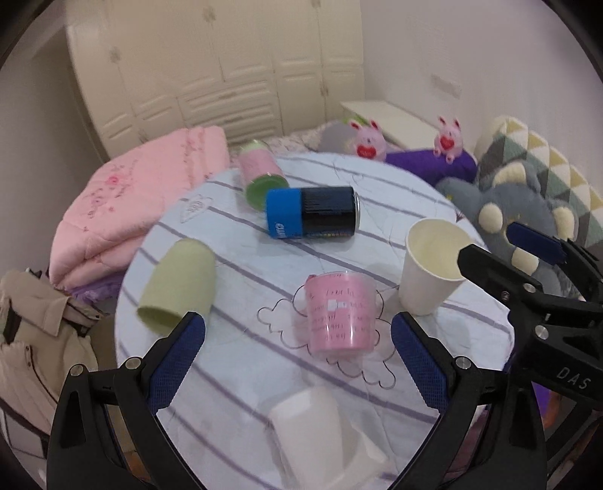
Prompt: Quick check: the blue can wider than 4 in? True or false?
Response: False

Prompt: Please, the length of the blue can? Tell me briefly.
Response: 4.3 in or so.

Prompt: Give the 3D distance separating the pink quilt at (x=101, y=230) and the green cup at (x=181, y=286). Tell me briefly.
Response: Around 29.2 in, point to point.

